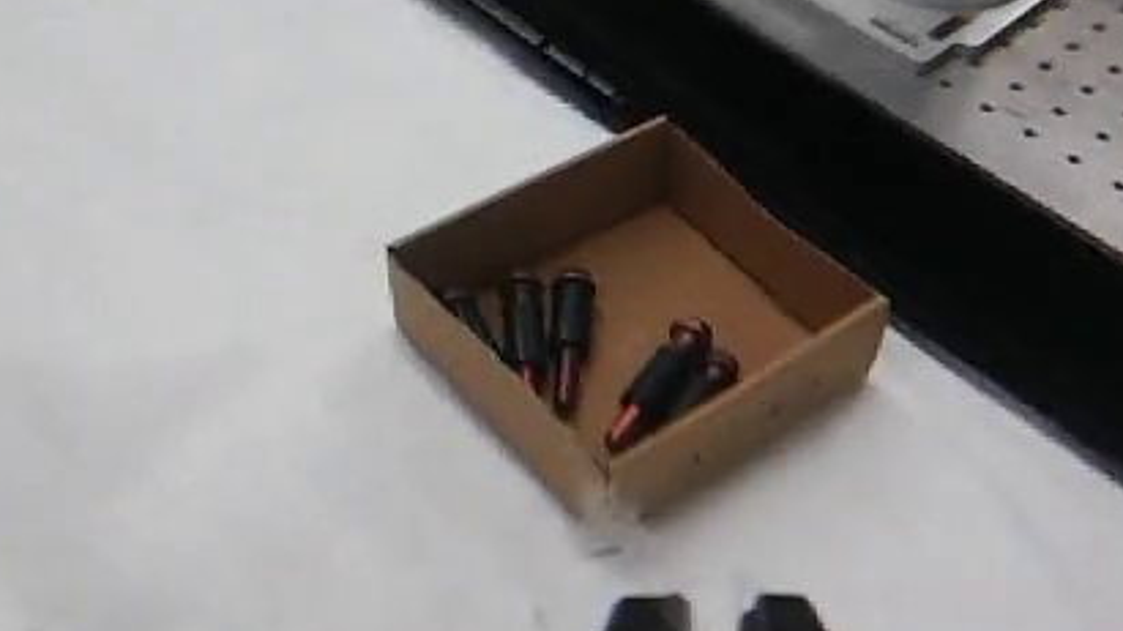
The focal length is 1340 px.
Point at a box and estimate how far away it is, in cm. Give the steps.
Location: (673, 239)
Edge pixels: (477, 414), (771, 219)
Apparent span = √((771 − 477)² + (414 − 219)²) = 353 px
Actual span ≈ 15.5 cm
Distance = focal length × actual span / apparent span = 1340 × 15.5 / 353 = 58.8 cm
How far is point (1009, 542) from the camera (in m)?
0.530
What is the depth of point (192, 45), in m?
0.693
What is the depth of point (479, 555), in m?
0.508
